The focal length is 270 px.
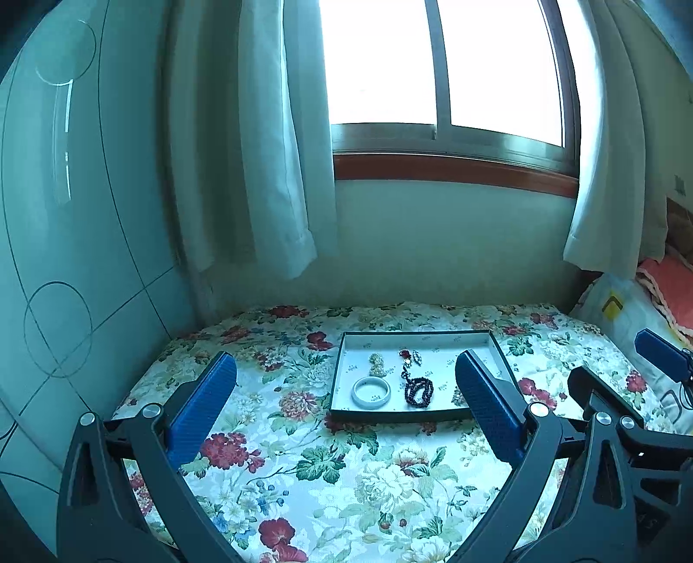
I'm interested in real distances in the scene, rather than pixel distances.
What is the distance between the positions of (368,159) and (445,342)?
1.590 feet

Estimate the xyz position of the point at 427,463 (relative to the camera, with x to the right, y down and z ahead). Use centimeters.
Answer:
(11.7, 26.5, 30.6)

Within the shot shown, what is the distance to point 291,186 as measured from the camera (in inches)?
20.62

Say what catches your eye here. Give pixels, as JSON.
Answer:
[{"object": "bangle", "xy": [371, 392]}, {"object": "tray", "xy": [347, 347]}, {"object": "pale cabinet wall", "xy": [65, 259]}]

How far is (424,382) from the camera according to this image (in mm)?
450

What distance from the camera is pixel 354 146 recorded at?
2.479 ft

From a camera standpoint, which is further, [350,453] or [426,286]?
[426,286]

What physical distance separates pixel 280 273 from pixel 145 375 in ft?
1.351

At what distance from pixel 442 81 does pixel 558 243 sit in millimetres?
642

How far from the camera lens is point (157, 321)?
622 mm

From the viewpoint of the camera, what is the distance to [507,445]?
0.062 meters

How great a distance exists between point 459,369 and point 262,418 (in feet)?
1.318

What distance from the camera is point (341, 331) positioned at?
0.655m

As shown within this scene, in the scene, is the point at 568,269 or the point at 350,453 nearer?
the point at 350,453

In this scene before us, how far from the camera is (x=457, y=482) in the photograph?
0.267 m

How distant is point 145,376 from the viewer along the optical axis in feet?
1.487

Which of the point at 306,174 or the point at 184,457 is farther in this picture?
the point at 306,174

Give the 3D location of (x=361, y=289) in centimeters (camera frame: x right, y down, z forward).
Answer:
(4.4, 2.9, 79.0)
